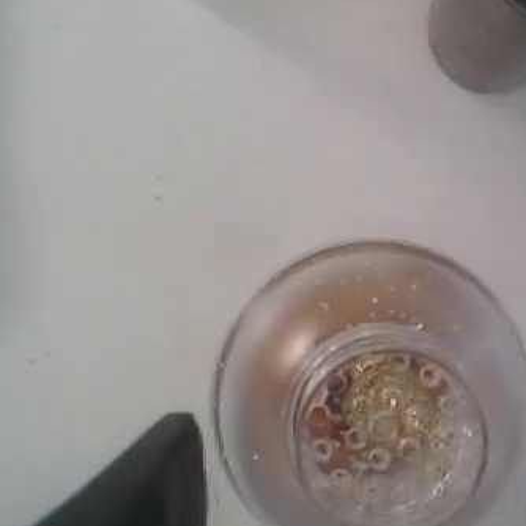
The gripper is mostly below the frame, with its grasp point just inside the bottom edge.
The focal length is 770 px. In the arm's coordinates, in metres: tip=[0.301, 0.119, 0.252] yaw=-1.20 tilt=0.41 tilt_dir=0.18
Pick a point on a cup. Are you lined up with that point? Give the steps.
Cup: at (514, 7)
Going straight down, the gripper lands at: (313, 380)
Error right in the image ≈ 0.056 m
Error up in the image ≈ 0.128 m
Image right, in the arm's axes = (cos(yaw), sin(yaw)) = (cos(-1.20), sin(-1.20)) = (0.362, -0.932)
Image up, in the arm's axes = (-sin(yaw), cos(yaw)) = (0.932, 0.362)
Move = error right × image right + error up × image up = 0.056 × (0.362, -0.932) + 0.128 × (0.932, 0.362) = (0.140, -0.006) m
New position = tip + move = (0.301, 0.119) + (0.140, -0.006) = (0.441, 0.113) m
Distance to move = √(0.140² + (-0.006)²) = 0.140 m
Lined up (within 0.02 m)? 0.140 ≥ 0.02, so no
